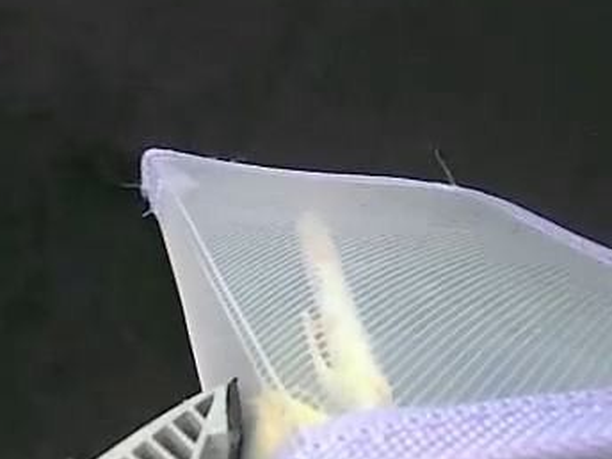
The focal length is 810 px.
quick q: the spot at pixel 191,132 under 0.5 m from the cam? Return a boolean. true
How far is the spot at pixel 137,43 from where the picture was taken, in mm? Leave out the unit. 305
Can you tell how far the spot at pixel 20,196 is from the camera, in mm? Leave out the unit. 277
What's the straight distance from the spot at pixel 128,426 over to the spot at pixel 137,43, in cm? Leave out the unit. 14.0
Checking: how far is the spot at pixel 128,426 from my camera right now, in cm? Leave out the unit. 26.0
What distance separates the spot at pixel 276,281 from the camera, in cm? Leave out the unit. 21.3
